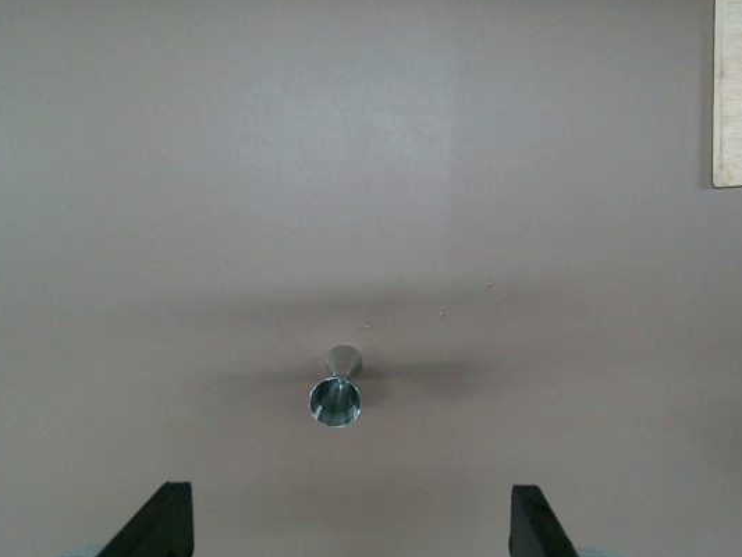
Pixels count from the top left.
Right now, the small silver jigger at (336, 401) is 0.350 m from the gripper tips.
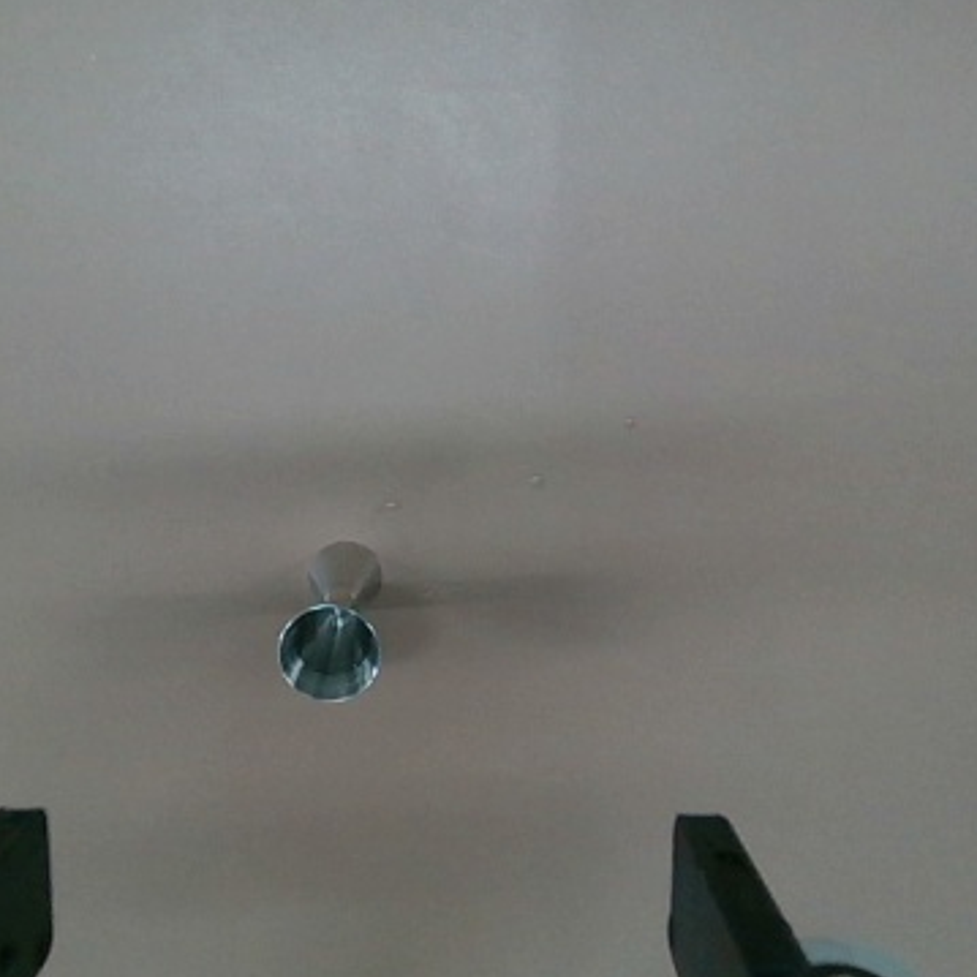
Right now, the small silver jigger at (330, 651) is 0.351 m from the gripper tips.
